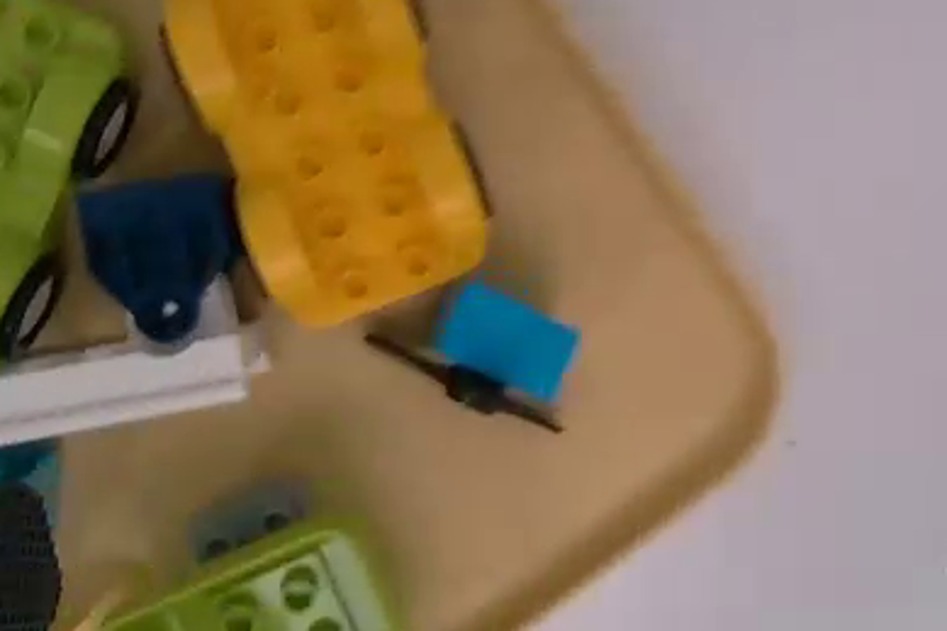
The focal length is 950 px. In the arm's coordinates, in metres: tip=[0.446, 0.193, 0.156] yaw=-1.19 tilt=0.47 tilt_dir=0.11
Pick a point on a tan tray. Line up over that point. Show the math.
Tan tray: pixel (492, 512)
Where the gripper would land: (424, 307)
Offset right in the image ~ 0.019 m
Offset up in the image ~ -0.062 m
Image right, in the arm's axes = (cos(yaw), sin(yaw)) = (cos(-1.19), sin(-1.19)) = (0.372, -0.928)
Image up, in the arm's axes = (-sin(yaw), cos(yaw)) = (0.928, 0.372)
Move = offset right * image right + offset up * image up = 0.019 * (0.372, -0.928) + (-0.062) * (0.928, 0.372) = (-0.050, -0.041) m
New position = tip + move = (0.446, 0.193) + (-0.050, -0.041) = (0.396, 0.152) m
Length of the move = sqrt((-0.050)**2 + (-0.041)**2) = 0.065 m
Lined up before moving (within 0.02 m)? 0.065 >= 0.02, so no
